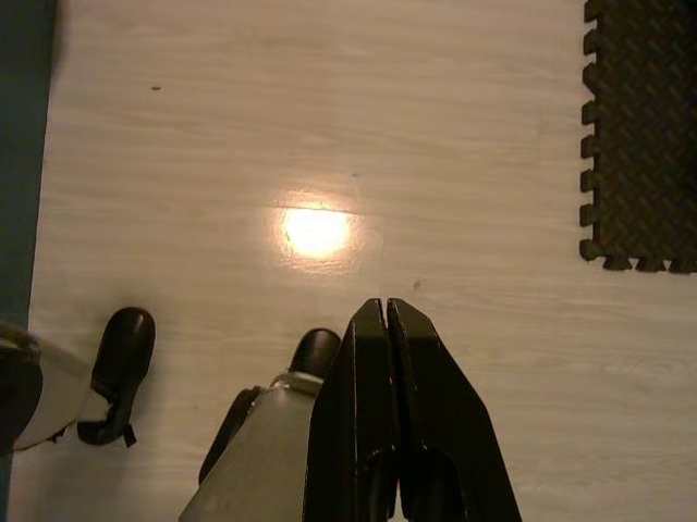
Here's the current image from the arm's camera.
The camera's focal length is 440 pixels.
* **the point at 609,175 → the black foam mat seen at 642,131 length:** 0.09 m.
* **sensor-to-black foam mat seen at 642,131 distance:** 0.68 m.
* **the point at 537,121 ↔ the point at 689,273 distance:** 0.34 m.
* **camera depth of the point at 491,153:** 0.69 m.
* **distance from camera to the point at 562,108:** 0.70 m.
